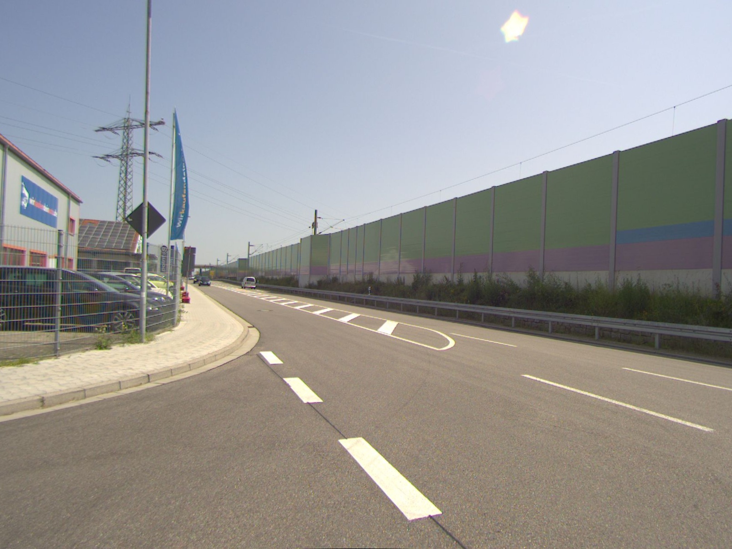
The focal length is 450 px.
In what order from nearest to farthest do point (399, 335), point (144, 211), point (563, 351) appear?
1. point (144, 211)
2. point (563, 351)
3. point (399, 335)

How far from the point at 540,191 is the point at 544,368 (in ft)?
50.0

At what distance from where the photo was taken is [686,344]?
1298 cm

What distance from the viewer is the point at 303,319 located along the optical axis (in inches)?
652

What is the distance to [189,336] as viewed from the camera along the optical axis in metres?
10.4

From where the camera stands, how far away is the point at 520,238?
2273 cm

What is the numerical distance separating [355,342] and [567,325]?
1030 centimetres

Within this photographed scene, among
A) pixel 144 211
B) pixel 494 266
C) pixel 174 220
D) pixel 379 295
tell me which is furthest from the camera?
pixel 379 295

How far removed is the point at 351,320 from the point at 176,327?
6644 millimetres

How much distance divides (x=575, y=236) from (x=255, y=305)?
15.6 meters

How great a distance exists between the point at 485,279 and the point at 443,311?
2.83 meters

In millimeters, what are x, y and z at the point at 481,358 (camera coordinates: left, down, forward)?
(-2304, 1616, 8990)

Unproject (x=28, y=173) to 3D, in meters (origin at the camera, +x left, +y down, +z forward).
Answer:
(19.95, -5.73, 26.41)

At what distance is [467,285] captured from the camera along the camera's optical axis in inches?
944

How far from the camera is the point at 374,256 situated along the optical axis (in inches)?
1547

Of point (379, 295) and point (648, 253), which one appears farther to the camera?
point (379, 295)

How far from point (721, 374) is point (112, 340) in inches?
463

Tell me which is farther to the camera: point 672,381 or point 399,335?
point 399,335

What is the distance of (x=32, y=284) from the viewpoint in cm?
726

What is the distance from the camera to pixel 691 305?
46.8 ft

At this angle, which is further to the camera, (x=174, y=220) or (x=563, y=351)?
(x=174, y=220)

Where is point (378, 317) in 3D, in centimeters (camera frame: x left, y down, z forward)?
(-48, 165, 1795)

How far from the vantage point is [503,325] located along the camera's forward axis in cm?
1805
